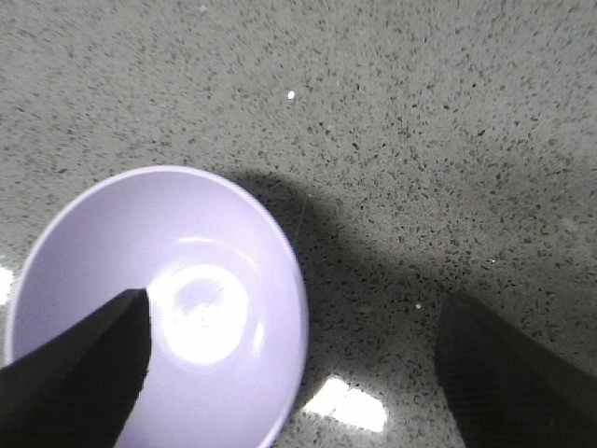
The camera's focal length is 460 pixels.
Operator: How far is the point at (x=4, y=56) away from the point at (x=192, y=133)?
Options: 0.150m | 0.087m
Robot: 0.150m
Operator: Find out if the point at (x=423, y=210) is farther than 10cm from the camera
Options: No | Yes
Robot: Yes
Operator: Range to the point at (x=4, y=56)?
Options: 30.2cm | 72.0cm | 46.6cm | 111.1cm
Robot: 30.2cm
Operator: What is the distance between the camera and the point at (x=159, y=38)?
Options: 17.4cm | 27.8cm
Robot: 27.8cm
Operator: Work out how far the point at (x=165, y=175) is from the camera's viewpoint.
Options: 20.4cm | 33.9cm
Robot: 20.4cm
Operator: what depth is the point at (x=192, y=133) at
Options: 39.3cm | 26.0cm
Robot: 26.0cm
